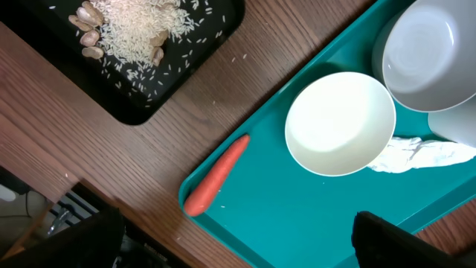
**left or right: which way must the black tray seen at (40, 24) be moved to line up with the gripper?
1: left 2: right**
2

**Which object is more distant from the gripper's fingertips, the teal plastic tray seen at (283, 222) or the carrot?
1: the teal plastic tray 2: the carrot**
1

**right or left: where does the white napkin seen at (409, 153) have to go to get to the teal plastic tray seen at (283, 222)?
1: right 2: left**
2

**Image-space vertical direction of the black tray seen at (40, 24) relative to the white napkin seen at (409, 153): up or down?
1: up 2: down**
1

